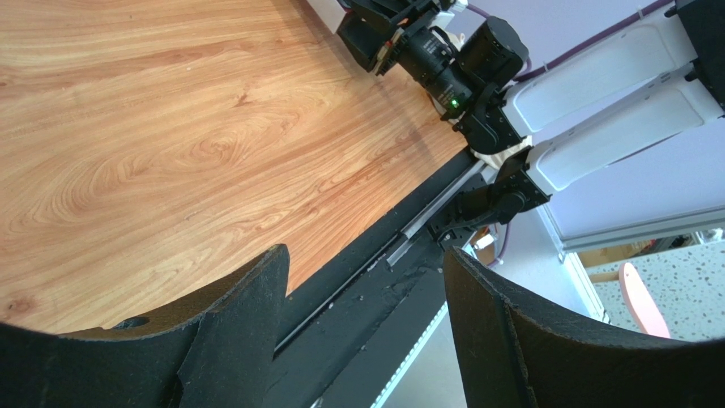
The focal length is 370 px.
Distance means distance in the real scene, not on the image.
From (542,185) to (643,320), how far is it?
978mm

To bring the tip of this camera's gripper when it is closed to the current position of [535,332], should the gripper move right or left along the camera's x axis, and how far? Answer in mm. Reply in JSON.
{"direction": "right", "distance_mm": 32}

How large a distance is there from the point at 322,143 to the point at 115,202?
0.234 meters

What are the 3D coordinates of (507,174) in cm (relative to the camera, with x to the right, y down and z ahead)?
(19.5, -4.6, 51.2)

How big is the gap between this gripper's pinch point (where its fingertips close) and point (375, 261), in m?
0.330

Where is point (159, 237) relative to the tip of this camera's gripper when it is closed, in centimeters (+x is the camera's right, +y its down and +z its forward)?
(-17.9, 0.7, 16.7)

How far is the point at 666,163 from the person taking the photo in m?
0.670

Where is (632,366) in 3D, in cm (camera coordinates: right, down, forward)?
(3.4, 2.0, 4.6)

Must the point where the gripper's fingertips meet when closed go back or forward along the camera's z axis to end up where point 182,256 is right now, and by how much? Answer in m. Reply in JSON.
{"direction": "forward", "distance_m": 0.175}

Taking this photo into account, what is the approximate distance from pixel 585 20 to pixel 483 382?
757 millimetres

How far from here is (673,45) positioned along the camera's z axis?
337 mm

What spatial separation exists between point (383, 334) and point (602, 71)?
37.7 cm

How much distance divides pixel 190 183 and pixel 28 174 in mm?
113

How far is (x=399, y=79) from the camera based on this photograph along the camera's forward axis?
61.0 cm

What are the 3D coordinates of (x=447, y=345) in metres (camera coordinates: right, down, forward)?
(0.111, 0.191, 0.510)

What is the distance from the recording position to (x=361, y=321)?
1.402 ft

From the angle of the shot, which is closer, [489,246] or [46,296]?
[46,296]

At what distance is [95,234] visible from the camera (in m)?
0.287

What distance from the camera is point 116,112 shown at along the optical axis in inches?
12.60

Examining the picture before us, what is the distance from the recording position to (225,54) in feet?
1.333

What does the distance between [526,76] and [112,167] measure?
447 millimetres

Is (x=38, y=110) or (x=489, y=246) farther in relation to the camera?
(x=489, y=246)

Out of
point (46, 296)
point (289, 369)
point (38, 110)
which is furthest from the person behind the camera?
point (289, 369)

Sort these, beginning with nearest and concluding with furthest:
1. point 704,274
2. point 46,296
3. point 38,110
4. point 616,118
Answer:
point 46,296
point 38,110
point 616,118
point 704,274

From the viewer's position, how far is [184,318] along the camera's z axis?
0.245 ft

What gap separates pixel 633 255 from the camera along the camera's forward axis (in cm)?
212.9
